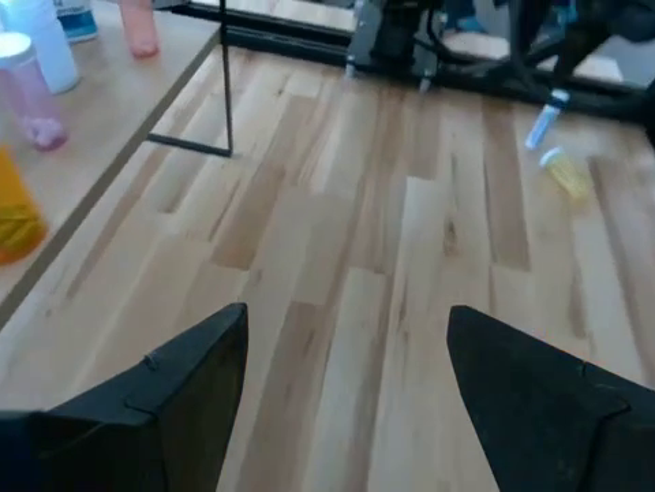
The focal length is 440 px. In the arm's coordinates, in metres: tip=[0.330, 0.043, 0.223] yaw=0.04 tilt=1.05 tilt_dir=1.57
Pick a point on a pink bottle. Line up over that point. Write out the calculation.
Pink bottle: pixel (6, 49)
Where the gripper would land: below the image
Offset right in the image ~ -0.171 m
Offset up in the image ~ 0.169 m
Image right, in the arm's axes = (cos(yaw), sin(yaw)) = (cos(0.04), sin(0.04)) = (0.999, 0.040)
Image up, in the arm's axes = (-sin(yaw), cos(yaw)) = (-0.040, 0.999)
Move = offset right * image right + offset up * image up = -0.171 * (0.999, 0.040) + 0.169 * (-0.040, 0.999) = (-0.178, 0.162) m
Target = tip + move = (0.330, 0.043) + (-0.178, 0.162) = (0.152, 0.205) m
Distance to move = sqrt((-0.178)**2 + 0.162**2) = 0.241 m
Lined up before the move (within 0.02 m)? 0.241 >= 0.02, so no
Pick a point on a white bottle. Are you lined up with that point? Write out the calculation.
White bottle: pixel (42, 28)
Where the gripper would land: below the image
Offset right in the image ~ -0.183 m
Offset up in the image ~ 0.230 m
Image right, in the arm's axes = (cos(yaw), sin(yaw)) = (cos(0.04), sin(0.04)) = (0.999, 0.040)
Image up, in the arm's axes = (-sin(yaw), cos(yaw)) = (-0.040, 0.999)
Move = offset right * image right + offset up * image up = -0.183 * (0.999, 0.040) + 0.230 * (-0.040, 0.999) = (-0.192, 0.222) m
Target = tip + move = (0.330, 0.043) + (-0.192, 0.222) = (0.138, 0.265) m
Distance to move = sqrt((-0.192)**2 + 0.222**2) = 0.294 m
Lined up (within 0.02 m)? 0.294 >= 0.02, so no
